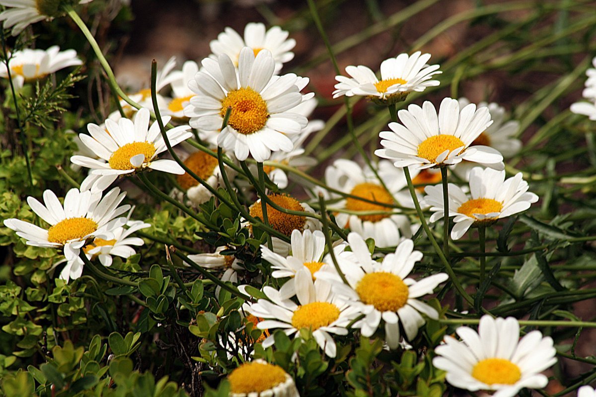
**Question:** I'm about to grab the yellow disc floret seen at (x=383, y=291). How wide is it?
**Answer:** 1.8 cm.

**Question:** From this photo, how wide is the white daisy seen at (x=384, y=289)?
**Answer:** 4.0 cm.

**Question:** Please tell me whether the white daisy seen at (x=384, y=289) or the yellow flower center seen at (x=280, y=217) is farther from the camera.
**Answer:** The yellow flower center.

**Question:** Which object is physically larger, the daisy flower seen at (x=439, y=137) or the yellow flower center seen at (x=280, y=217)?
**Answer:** The daisy flower.

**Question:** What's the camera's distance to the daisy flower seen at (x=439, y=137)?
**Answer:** 34.7 cm.

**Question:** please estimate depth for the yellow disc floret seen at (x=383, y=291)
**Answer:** 30.7 cm.

